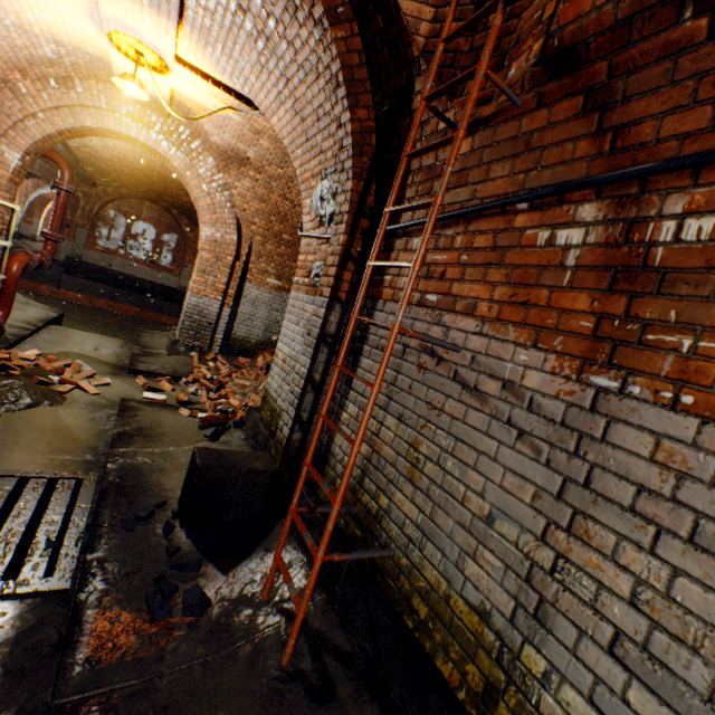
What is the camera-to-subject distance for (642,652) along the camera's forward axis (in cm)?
112

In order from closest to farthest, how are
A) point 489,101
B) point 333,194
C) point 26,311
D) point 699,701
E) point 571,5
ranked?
point 699,701, point 571,5, point 489,101, point 333,194, point 26,311

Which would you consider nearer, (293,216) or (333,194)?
(333,194)

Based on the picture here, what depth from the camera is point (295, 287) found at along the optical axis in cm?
437

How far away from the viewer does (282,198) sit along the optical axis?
7.82 metres

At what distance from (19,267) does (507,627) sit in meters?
7.65

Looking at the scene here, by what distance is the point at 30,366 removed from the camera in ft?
17.3

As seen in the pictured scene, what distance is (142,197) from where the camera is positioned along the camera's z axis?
723 inches

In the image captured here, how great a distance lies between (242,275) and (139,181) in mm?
10364

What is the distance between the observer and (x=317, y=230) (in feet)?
13.2

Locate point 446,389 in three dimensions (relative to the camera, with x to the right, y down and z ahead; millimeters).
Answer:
(500, 179, 2014)

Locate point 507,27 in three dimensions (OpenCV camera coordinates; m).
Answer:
(0.83, -1.82, 1.97)

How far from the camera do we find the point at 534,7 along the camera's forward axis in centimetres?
182

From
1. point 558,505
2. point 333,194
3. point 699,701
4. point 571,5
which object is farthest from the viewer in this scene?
point 333,194

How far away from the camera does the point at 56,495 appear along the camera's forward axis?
2957 mm

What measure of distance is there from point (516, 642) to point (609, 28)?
2.47 meters

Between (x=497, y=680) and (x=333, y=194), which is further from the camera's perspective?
(x=333, y=194)

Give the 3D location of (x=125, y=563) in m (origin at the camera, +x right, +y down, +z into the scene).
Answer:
(-1.56, 1.38, 2.40)

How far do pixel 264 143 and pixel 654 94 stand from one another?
263 inches

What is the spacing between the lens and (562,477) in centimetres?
142

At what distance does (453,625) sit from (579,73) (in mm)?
2531

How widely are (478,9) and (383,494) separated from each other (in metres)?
3.00

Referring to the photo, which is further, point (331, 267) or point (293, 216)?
point (293, 216)
